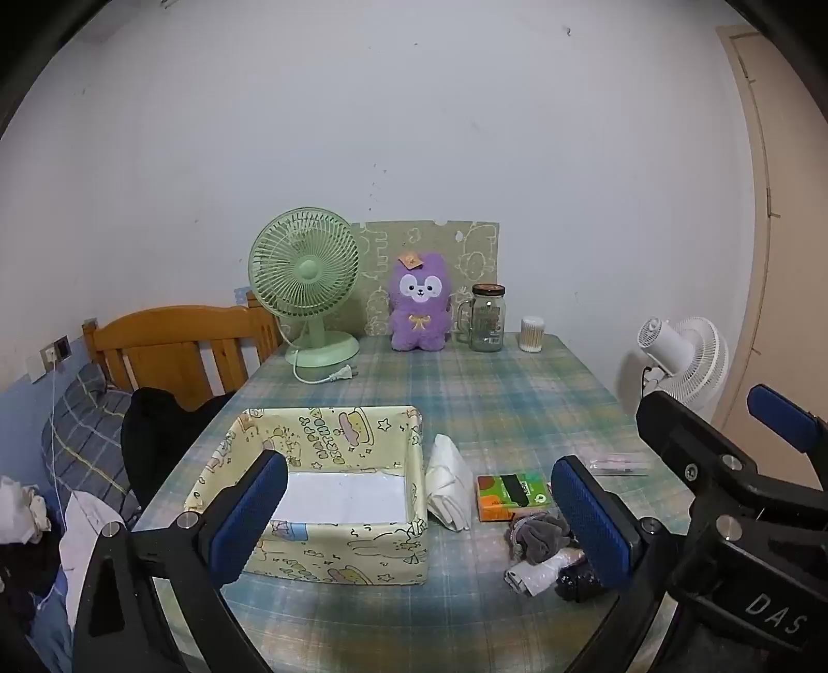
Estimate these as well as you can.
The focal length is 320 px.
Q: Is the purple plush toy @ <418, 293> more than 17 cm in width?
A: No.
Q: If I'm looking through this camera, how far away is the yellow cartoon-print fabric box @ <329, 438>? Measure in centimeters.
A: It's roughly 32.9 cm from the lens.
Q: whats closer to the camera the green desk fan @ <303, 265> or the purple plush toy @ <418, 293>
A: That's the green desk fan.
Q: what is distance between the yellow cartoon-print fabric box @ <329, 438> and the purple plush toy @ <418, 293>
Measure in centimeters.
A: Around 42.4 cm, point to point.
